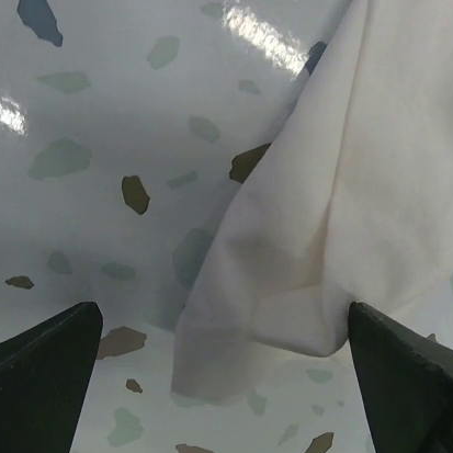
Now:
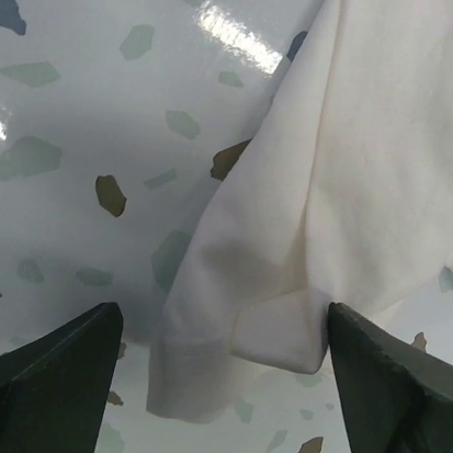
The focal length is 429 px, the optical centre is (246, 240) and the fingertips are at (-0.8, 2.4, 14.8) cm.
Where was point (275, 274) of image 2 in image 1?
[296, 267]
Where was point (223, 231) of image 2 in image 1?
[248, 223]
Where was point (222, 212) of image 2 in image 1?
[247, 204]
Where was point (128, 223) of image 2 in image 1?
[151, 221]
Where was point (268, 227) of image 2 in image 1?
[291, 221]
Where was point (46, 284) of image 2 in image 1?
[74, 276]
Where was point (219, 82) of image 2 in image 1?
[239, 90]
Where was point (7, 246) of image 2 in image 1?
[39, 239]
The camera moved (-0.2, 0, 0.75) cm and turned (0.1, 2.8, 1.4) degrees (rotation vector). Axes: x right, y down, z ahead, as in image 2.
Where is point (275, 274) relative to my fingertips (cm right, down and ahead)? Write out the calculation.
Same point in image 1: (296, 267)
Lens distortion: small
Corrected for the turn = (296, 267) rotated by (-0.1, -2.8, -1.4) degrees = (276, 267)
Shift in y = 267 − 274 = -7 px, too small to triangulate
Depth by eye ≈ 14.8 cm
Right of the camera = (x − centre x) × depth / focal length = (275 − 246) × 14.8 / 429 = 1.0 cm
Down from the camera = (y − centre y) × depth / focal length = (274 − 240) × 14.8 / 429 = 1.2 cm
From the fingertips = (right, down, depth) − fingertips = (1.0, 1.2, 14.8) − (-0.8, 2.4, 14.8) = (1.8, -1.2, 0.0) cm
Is that point where the fingertips would close? maybe
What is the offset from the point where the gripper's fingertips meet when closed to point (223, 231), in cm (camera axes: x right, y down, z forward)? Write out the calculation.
Same point in image 1: (248, 223)
Lens distortion: small
Corrected for the turn = (248, 223) rotated by (-0.1, -2.8, -1.4) degrees = (227, 224)
Shift in y = 224 − 231 = -7 px, too small to triangulate
Depth by eye ≈ 13.9 cm
Right of the camera = (x − centre x) × depth / focal length = (223 − 246) × 13.9 / 429 = -0.7 cm
Down from the camera = (y − centre y) × depth / focal length = (231 − 240) × 13.9 / 429 = -0.3 cm
From the fingertips = (right, down, depth) − fingertips = (-0.7, -0.3, 13.9) − (-0.8, 2.4, 14.8) = (0.1, -2.7, -0.9) cm
Is that point where the fingertips would close? no
